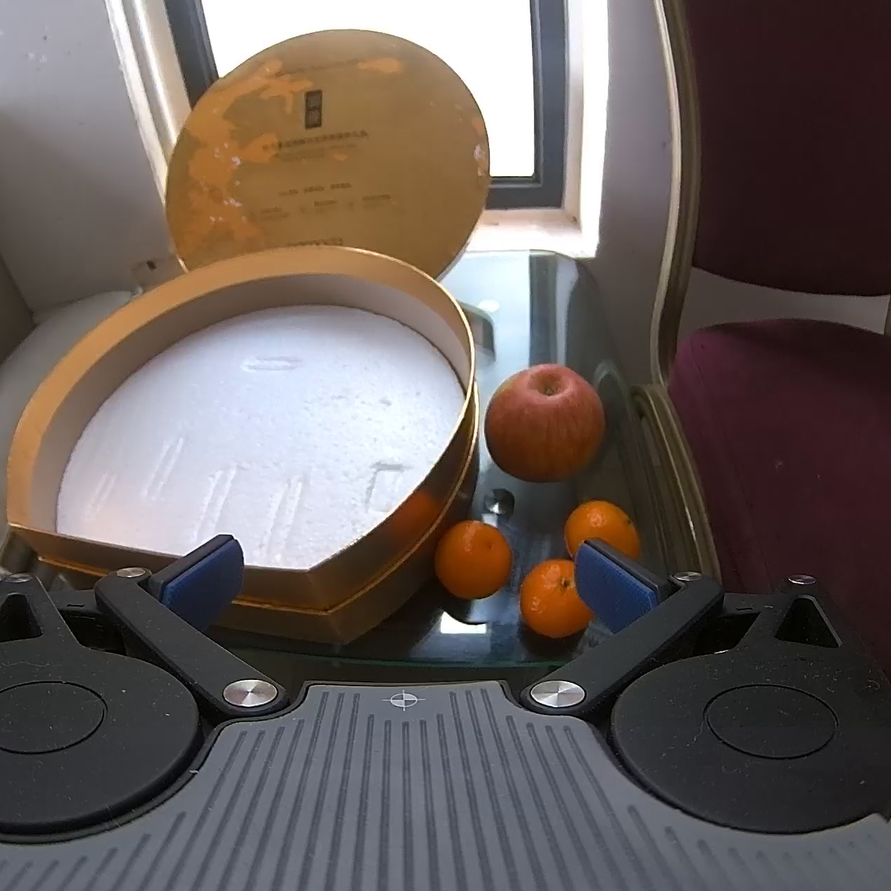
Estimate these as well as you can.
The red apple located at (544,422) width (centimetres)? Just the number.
7.9

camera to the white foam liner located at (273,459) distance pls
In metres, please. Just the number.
0.379

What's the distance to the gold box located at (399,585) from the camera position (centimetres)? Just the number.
29.5

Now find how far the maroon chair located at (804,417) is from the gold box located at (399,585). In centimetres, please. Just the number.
34.5

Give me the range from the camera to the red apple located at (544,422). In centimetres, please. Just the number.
31.6

